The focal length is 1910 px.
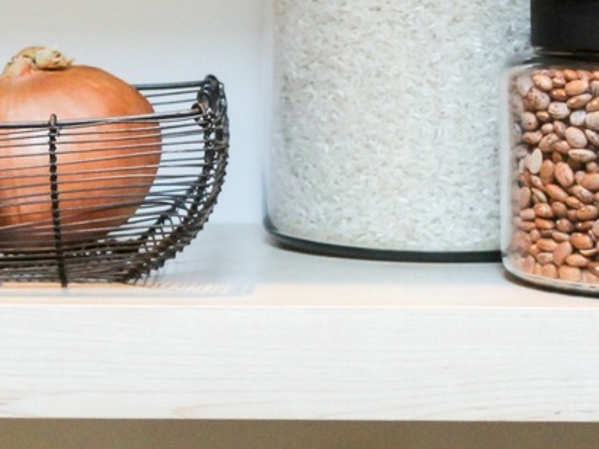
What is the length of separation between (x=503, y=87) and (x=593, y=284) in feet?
0.36

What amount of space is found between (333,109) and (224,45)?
0.17m

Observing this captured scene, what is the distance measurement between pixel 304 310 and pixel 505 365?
9cm

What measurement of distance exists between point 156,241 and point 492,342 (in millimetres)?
178

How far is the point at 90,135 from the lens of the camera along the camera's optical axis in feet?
2.87

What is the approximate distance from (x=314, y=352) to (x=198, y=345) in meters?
0.05

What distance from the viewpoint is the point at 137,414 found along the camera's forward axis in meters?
0.82

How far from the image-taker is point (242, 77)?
1.12 metres

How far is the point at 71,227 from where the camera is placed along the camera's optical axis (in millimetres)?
866

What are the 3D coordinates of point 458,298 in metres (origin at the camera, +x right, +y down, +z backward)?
(0.07, 0.03, -0.85)

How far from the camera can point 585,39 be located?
84 cm

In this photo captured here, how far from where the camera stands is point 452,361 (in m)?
0.83

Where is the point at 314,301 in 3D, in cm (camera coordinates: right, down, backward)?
(1, 3, -85)

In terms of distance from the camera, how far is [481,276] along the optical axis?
0.93m

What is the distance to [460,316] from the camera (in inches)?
32.5

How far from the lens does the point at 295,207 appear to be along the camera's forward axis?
999 millimetres

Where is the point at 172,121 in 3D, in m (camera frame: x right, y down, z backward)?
(-0.06, -0.05, -0.88)

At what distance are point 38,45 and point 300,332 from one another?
1.09 feet
